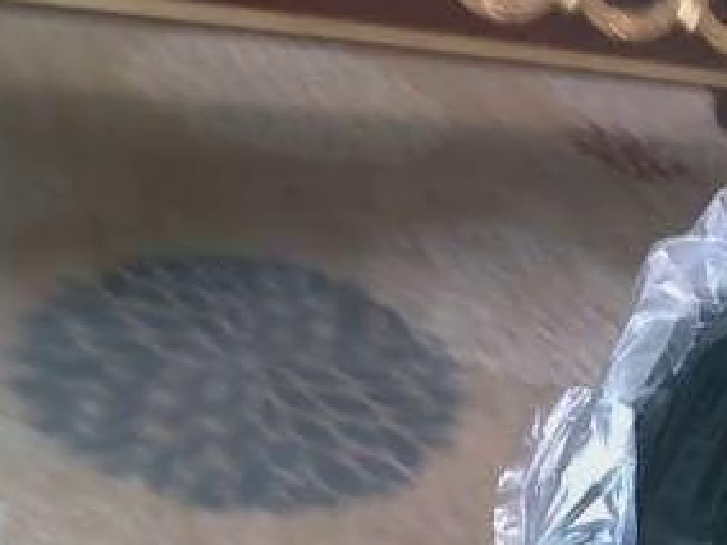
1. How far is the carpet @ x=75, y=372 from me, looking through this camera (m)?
0.832 m
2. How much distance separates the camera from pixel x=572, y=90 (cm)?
176.8 cm
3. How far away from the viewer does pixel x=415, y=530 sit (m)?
0.737 m
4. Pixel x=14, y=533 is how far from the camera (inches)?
26.5 in
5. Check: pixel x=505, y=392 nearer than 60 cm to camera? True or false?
false
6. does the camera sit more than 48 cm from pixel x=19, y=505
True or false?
true
